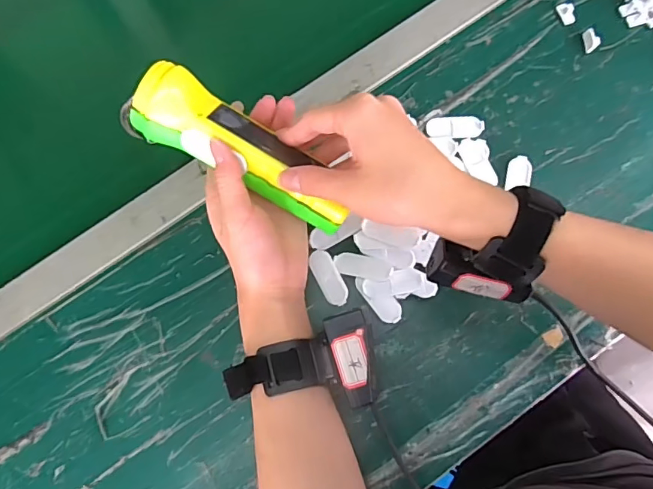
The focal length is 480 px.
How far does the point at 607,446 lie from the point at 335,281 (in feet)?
1.113

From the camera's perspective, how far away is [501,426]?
14.51 inches

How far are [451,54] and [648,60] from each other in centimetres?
17.9

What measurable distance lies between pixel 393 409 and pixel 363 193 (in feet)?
0.599

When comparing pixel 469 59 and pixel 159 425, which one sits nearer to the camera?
pixel 159 425

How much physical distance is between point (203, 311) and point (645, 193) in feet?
1.279

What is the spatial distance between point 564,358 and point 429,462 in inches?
5.42

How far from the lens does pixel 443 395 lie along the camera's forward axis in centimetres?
37.6

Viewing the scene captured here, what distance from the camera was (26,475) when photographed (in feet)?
1.209

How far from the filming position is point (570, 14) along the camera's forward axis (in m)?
0.458

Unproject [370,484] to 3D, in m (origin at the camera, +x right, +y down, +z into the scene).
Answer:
(0.034, 0.187, 0.360)

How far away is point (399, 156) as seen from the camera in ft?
0.936

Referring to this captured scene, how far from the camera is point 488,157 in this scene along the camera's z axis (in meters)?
0.424

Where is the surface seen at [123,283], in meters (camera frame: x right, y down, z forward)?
(-0.173, 0.034, 0.408)

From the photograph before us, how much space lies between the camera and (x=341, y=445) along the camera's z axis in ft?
1.114

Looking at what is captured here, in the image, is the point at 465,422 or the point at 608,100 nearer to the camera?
the point at 465,422

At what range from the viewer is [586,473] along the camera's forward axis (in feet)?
1.463

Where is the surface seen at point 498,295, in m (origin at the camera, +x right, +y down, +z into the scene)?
(0.121, 0.037, 0.335)

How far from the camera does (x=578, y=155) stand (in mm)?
425

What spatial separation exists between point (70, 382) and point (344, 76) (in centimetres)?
35.9

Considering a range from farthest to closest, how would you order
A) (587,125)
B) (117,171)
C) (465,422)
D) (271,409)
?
(117,171) > (587,125) > (465,422) > (271,409)

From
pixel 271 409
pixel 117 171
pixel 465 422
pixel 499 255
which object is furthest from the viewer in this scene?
pixel 117 171
